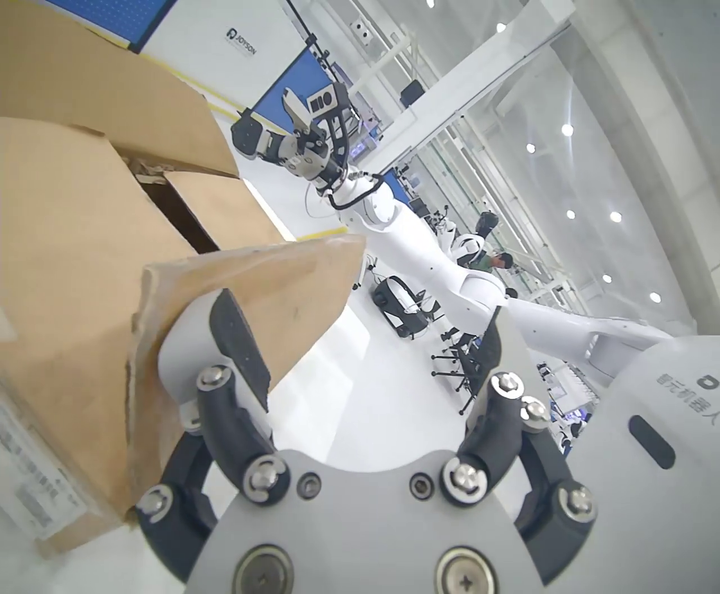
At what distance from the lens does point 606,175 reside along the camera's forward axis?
6096mm

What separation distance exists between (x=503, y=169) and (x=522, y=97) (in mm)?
1778

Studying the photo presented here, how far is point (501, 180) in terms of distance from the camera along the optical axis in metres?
7.177

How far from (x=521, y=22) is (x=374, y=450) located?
7.963 meters

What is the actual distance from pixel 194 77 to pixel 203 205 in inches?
113.36

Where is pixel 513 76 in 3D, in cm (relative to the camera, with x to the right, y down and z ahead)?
(369.6, -559.2, 643.2)

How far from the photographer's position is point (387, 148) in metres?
6.331

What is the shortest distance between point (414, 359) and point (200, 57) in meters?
3.475

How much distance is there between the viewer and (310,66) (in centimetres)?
289.7

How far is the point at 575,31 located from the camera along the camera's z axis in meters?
4.984

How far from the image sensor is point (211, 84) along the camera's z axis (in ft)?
7.573

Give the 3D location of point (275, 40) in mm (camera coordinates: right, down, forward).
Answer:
(-838, -2340, 2310)

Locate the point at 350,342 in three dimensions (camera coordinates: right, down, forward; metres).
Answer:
(-0.042, 0.122, 0.735)

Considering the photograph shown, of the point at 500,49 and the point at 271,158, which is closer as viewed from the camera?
the point at 271,158

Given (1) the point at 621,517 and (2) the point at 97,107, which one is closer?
(2) the point at 97,107

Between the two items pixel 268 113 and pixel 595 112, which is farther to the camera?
pixel 595 112

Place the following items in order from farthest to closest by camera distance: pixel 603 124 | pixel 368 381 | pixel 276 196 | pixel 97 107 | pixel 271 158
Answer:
pixel 603 124, pixel 276 196, pixel 368 381, pixel 271 158, pixel 97 107

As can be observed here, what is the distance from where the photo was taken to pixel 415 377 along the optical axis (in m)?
2.895

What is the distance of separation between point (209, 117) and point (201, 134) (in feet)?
0.175

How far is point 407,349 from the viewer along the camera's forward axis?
3181 millimetres

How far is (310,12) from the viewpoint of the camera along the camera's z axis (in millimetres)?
6055

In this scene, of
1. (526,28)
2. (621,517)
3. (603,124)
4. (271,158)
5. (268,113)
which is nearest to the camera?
(621,517)

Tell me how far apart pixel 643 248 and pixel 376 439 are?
7.933 meters
